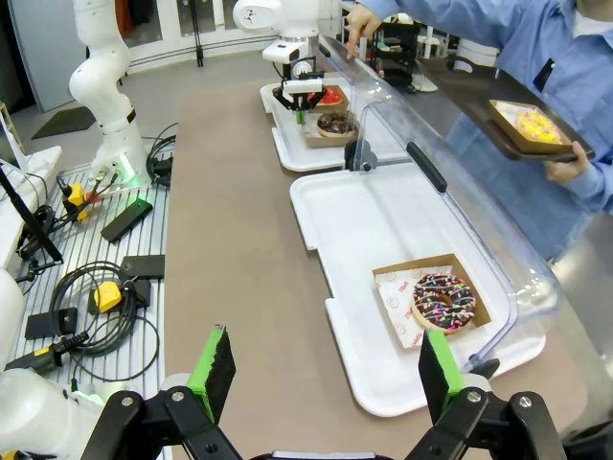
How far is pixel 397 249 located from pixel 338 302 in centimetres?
15.6

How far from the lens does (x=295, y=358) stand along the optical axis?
445 millimetres

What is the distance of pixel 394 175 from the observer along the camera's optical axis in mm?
695

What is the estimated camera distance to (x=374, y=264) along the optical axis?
1.787 ft

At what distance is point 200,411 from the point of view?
0.086m

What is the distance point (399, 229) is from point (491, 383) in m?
0.304

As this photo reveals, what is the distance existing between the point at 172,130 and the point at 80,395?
222.8cm

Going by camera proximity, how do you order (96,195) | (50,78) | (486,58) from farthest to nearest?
(50,78) > (486,58) > (96,195)

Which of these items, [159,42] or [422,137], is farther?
[159,42]

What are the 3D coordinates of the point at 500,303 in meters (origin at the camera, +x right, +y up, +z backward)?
(0.304, -0.103, -0.483)

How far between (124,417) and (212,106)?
1007mm

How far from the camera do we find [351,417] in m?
0.388

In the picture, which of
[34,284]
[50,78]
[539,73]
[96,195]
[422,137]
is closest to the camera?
[422,137]

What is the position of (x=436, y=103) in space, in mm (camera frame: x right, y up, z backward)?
(1184, 1234, -2883)

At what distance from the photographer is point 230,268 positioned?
55.0 centimetres

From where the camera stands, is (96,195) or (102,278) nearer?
(102,278)

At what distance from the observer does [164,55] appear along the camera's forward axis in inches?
136.52

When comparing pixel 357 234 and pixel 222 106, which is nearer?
pixel 357 234

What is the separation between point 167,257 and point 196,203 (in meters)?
0.139

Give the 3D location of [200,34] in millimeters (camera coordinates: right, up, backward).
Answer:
(-1233, 2343, -3424)

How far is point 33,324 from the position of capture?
1.964 feet

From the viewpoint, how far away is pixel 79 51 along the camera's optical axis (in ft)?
9.317

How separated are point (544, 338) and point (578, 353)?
127.6 cm
